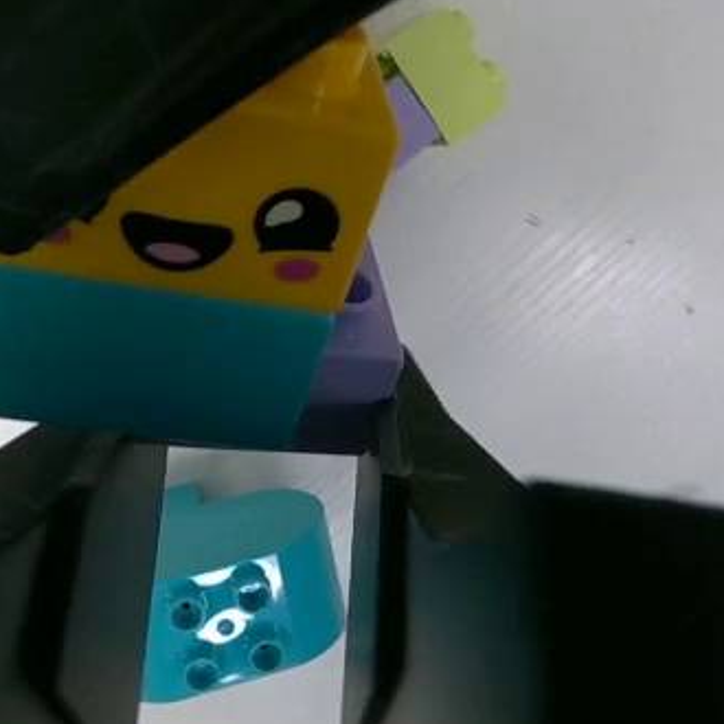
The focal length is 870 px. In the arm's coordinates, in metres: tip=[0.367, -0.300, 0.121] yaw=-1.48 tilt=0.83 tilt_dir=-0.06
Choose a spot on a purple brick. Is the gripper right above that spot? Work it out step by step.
Purple brick: pixel (358, 367)
Spot straight below the gripper: (198, 303)
Offset right in the picture ≈ 0.011 m
Offset up in the picture ≈ 0.007 m (measured parallel to the ground, though from here the point appears below the landing spot)
Picture right, in the arm's axes = (cos(yaw), sin(yaw)) = (cos(-1.48), sin(-1.48)) = (0.091, -0.996)
Picture up, in the arm's axes = (-sin(yaw), cos(yaw)) = (0.996, 0.091)
Move = offset right × picture right + offset up × picture up = 0.011 × (0.091, -0.996) + 0.007 × (0.996, 0.091) = (0.008, -0.010) m
Target = tip + move = (0.367, -0.300) + (0.008, -0.010) = (0.375, -0.310) m
Length of the move = √(0.008² + (-0.010)²) = 0.013 m
Lined up (within 0.02 m)? 0.013 < 0.02, so yes
